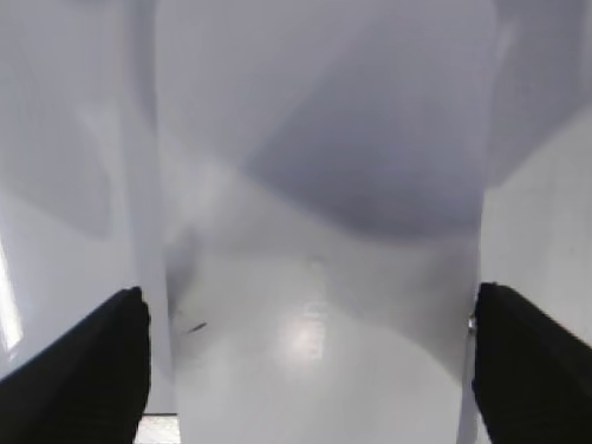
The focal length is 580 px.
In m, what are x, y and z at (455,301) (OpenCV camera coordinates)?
(0.031, 0.016, 0.113)

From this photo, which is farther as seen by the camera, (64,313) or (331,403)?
(64,313)

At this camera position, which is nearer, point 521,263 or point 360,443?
point 360,443

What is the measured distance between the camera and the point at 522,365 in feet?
0.314

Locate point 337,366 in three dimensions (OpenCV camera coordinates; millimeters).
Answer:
(9, 30, 121)

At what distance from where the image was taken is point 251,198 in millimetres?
112

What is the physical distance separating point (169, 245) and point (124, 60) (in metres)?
0.053

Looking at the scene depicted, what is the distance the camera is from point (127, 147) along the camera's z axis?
149mm

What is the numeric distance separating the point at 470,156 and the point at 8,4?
11.3 cm

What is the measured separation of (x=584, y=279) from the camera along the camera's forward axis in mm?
159

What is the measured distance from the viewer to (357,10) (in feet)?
0.343

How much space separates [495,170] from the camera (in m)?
0.149

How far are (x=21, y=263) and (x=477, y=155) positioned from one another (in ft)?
0.411

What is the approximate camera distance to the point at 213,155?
11.1 centimetres

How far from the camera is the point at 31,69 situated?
0.472 feet

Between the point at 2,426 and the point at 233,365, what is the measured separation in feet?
0.181

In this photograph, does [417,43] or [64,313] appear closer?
[417,43]

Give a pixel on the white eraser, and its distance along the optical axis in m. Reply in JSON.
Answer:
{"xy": [325, 235], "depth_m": 0.111}
